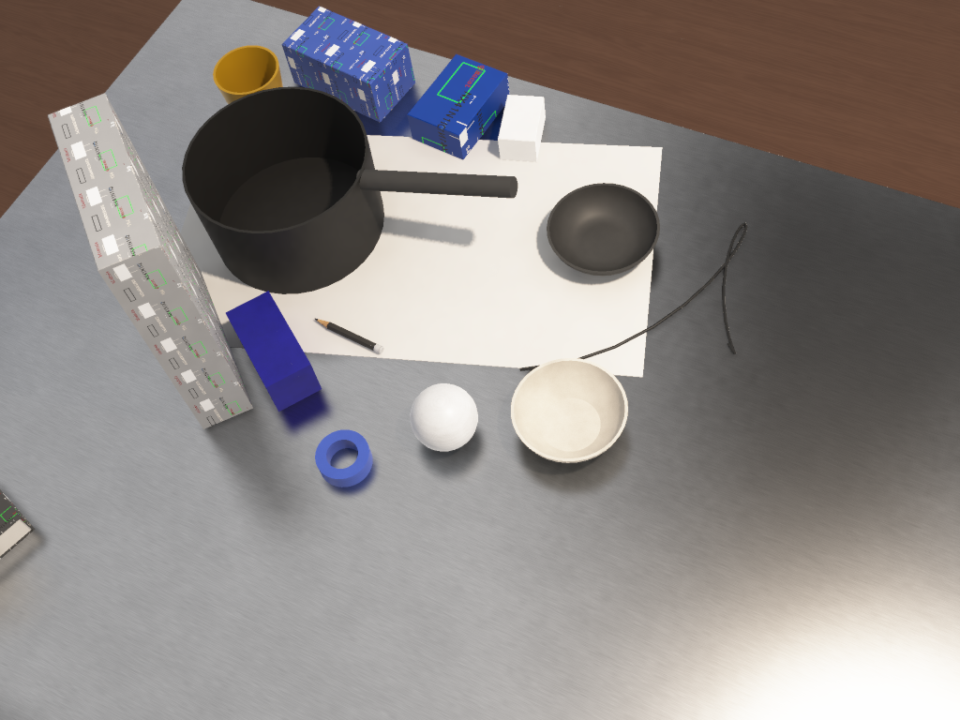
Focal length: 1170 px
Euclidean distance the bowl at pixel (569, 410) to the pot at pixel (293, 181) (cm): 44.3
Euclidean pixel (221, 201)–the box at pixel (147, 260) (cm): 37.8
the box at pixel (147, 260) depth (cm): 97.4
